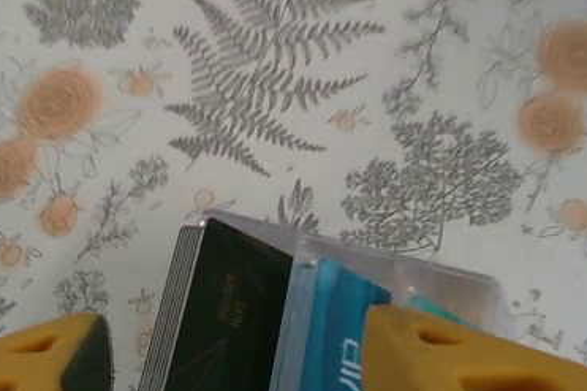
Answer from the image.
Input: From the camera's view, which of left or right makes the statement 'the black card at (222, 345) lies to the ___ of the blue card at (333, 363)' true?
Output: Left
Input: Putting the blue card at (333, 363) and the black card at (222, 345) in a lunchbox without changing their sideways order in the image, on which side does the blue card at (333, 363) end up: right or left?
Output: Right
